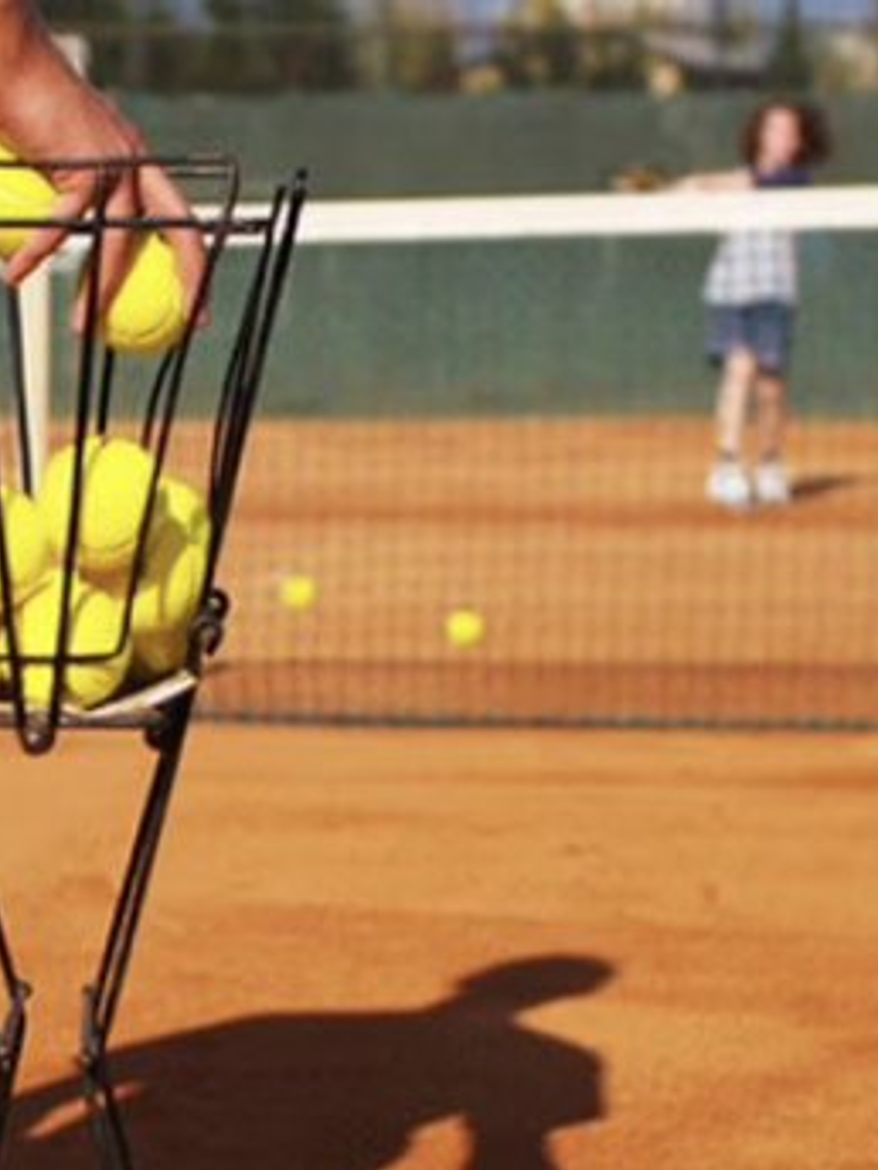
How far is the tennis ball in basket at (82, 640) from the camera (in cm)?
298.8
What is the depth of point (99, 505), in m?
3.01
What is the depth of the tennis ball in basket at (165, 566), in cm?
303.1
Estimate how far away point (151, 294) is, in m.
3.03
